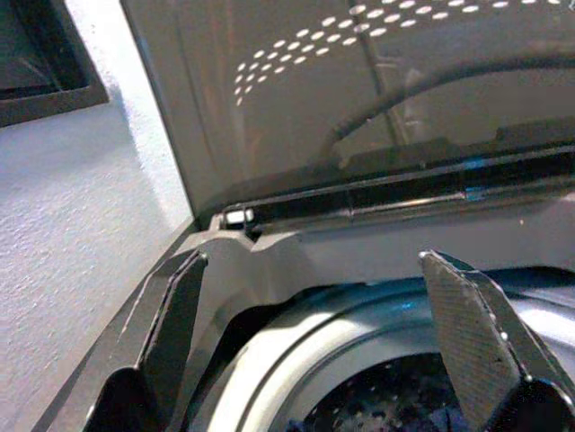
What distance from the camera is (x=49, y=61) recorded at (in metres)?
0.454

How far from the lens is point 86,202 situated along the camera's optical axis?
17.10 inches

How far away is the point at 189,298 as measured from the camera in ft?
0.304

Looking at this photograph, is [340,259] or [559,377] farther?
[340,259]

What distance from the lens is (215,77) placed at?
0.348 metres

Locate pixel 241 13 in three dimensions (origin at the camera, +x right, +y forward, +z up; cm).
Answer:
(-4.3, 31.9, 17.7)

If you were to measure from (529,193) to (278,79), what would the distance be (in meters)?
0.230

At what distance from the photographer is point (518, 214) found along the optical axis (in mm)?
288

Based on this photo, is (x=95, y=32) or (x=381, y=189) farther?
(x=95, y=32)

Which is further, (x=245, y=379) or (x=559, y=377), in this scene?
(x=245, y=379)

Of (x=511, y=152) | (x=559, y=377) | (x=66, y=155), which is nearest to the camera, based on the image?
(x=559, y=377)

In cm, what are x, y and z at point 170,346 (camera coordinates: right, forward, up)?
(-2.6, 7.9, -2.8)

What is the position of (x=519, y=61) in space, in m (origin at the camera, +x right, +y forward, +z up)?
(0.176, 0.280, 0.118)

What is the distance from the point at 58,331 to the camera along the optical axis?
0.381m

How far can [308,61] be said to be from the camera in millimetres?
318

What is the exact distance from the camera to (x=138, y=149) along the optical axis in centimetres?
53.7

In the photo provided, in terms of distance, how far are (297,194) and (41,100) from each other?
0.298 metres

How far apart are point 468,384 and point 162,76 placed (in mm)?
376

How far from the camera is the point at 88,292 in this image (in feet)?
1.382

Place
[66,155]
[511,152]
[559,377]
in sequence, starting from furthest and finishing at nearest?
[66,155] > [511,152] > [559,377]

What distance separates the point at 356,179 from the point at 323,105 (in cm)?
7.4

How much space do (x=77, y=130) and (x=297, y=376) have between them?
0.379m

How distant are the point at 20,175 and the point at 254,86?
0.252 meters
